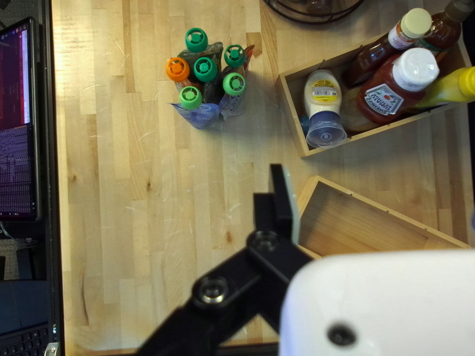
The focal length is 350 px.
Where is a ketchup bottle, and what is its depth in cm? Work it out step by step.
Position in the image: (390, 93)
Edge pixels: (380, 67), (417, 102)
Span in the image = sqrt((417 - 380)**2 + (102 - 67)**2) = 51 px
True span ~ 7.2 cm
Depth = focal length * true span / span in the image = 350 * 7.2 / 51 = 49.4 cm
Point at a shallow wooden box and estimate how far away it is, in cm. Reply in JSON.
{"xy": [351, 225], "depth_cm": 63.4}
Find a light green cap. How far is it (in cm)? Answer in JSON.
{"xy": [190, 95], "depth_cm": 48.8}
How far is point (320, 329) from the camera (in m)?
0.066
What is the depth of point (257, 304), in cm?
10.4
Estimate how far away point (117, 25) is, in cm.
63.7
